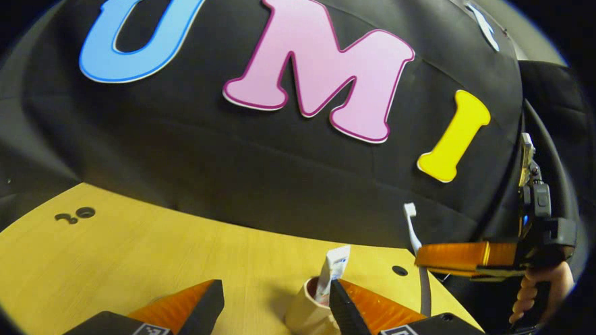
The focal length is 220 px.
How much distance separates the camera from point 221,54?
0.335 metres

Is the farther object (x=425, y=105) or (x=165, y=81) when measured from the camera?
(x=425, y=105)

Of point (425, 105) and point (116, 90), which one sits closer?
point (116, 90)

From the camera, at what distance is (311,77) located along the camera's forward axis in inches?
15.14

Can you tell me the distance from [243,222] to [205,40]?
0.477m

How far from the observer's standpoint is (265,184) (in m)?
0.469

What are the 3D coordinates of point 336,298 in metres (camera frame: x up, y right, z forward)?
(-0.101, 0.029, 0.122)

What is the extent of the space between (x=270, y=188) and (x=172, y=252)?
10.24 inches

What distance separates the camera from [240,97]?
37.9cm

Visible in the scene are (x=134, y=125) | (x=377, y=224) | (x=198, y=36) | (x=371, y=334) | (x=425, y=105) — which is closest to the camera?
(x=371, y=334)

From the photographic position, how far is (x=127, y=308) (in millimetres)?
161

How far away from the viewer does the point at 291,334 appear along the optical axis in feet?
0.744

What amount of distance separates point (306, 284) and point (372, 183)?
1.093ft

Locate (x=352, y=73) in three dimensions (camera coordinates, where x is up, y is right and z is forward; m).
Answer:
(0.217, 0.111, 0.388)

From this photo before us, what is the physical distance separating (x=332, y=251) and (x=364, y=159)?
28.4 cm

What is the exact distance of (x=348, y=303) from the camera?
103mm

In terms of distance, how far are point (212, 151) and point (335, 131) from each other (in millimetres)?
257

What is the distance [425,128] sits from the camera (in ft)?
1.499

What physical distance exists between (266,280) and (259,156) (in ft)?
0.917

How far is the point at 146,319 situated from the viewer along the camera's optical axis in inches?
2.41

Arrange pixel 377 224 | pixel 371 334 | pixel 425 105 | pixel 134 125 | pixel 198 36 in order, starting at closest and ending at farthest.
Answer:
1. pixel 371 334
2. pixel 198 36
3. pixel 134 125
4. pixel 425 105
5. pixel 377 224

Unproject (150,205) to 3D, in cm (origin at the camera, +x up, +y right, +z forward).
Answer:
(-10.3, -37.6, 45.2)

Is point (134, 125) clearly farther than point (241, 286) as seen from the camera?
Yes
